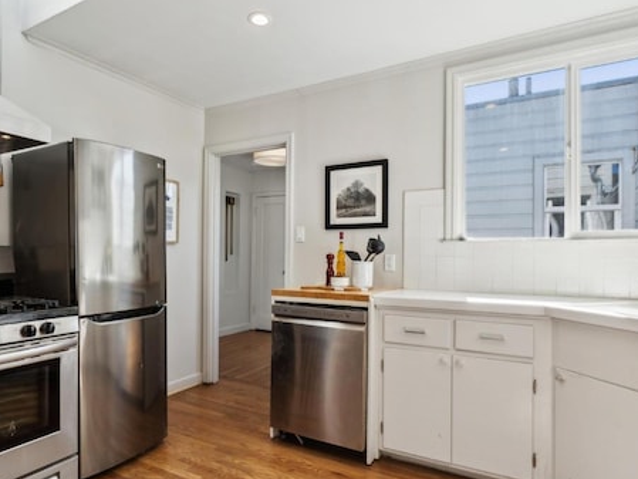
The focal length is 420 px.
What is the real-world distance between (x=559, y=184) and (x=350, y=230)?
53.1 inches

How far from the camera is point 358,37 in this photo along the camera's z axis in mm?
2610

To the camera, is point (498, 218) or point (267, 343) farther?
point (267, 343)

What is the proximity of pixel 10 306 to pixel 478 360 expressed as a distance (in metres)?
2.24

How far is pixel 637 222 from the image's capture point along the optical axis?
96.2 inches

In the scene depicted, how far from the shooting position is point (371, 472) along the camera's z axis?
2.26m

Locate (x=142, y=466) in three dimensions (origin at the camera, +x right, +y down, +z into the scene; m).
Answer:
(-0.99, 1.27, 2.22)

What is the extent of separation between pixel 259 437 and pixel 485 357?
4.90ft

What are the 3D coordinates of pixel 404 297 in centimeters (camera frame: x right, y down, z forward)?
(47, 33, 234)

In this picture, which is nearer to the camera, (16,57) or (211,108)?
(16,57)

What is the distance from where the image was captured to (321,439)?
8.02 ft

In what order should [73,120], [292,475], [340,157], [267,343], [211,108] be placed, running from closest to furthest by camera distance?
[292,475] < [73,120] < [340,157] < [211,108] < [267,343]

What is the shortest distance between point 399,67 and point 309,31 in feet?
2.55

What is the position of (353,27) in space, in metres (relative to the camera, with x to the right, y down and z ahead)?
(0.19, -1.21, 2.49)

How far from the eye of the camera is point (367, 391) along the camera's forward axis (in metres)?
2.36

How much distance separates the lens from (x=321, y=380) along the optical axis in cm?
246

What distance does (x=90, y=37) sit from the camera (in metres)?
2.56

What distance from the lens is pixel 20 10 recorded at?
97.5 inches

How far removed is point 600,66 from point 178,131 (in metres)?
3.01

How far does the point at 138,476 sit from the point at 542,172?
2917 mm

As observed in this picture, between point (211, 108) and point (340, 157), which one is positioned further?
point (211, 108)

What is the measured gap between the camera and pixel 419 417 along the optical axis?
2283mm

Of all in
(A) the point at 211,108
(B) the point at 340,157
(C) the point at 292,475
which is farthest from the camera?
(A) the point at 211,108
